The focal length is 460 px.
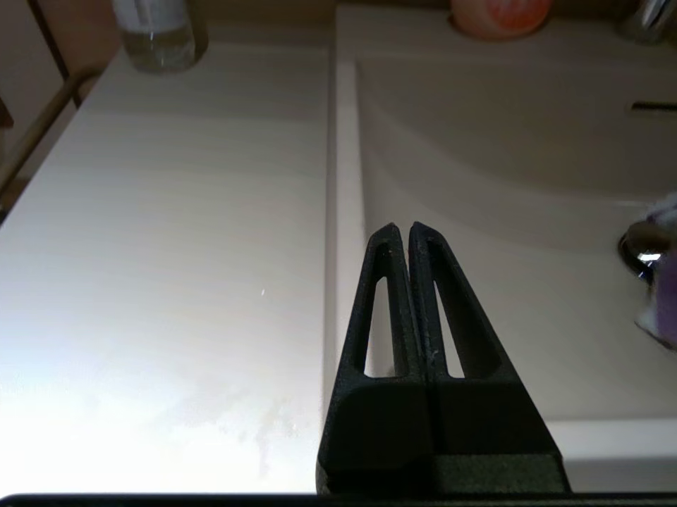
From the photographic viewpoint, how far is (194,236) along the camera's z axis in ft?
1.074

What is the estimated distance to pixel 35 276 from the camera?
0.991 ft

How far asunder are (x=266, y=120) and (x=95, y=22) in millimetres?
253

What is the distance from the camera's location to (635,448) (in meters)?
0.175

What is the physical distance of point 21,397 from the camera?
0.819 ft

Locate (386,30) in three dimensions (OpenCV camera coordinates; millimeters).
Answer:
(45, -208, 425)

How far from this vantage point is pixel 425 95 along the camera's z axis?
16.10 inches

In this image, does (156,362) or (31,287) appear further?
(31,287)

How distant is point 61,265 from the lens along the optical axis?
308 millimetres

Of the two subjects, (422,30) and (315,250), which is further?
(422,30)

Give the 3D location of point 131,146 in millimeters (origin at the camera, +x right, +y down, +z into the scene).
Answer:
(-172, -89, 389)

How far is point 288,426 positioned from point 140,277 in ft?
0.467

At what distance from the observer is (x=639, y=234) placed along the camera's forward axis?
40.6 cm

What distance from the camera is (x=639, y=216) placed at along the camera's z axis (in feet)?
1.448

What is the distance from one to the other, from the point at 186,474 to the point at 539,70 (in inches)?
16.16

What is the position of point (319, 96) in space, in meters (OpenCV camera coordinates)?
(-0.018, -0.153, 0.450)

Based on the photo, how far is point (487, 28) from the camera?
0.407m

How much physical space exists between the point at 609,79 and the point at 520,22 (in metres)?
0.096

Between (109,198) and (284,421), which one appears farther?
(109,198)

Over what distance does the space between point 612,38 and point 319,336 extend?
419 millimetres

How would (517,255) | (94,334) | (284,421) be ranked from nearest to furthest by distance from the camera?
(284,421), (94,334), (517,255)

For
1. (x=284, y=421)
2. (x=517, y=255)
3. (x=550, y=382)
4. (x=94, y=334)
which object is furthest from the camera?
(x=517, y=255)

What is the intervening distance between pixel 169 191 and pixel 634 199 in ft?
1.458
